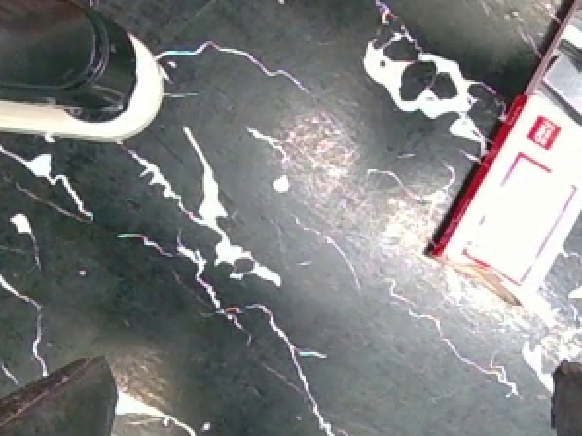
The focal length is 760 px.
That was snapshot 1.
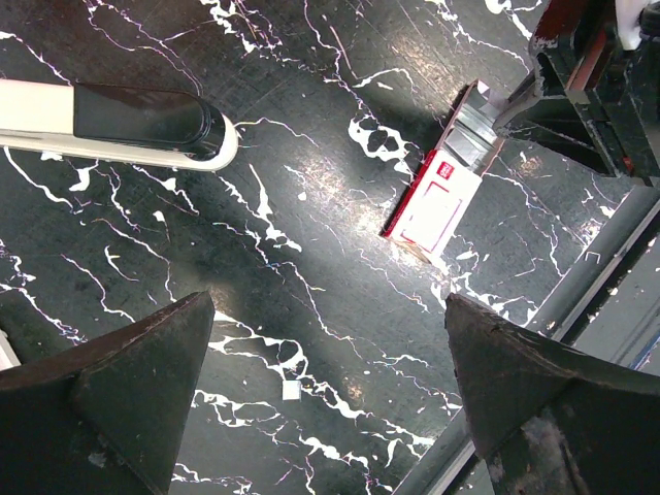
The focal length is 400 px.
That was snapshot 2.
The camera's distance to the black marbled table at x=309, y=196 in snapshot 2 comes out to 26.5 centimeters.
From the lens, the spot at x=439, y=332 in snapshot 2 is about 29.6 centimeters away.
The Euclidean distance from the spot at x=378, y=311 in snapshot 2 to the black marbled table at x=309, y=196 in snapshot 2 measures 9.4 centimeters.
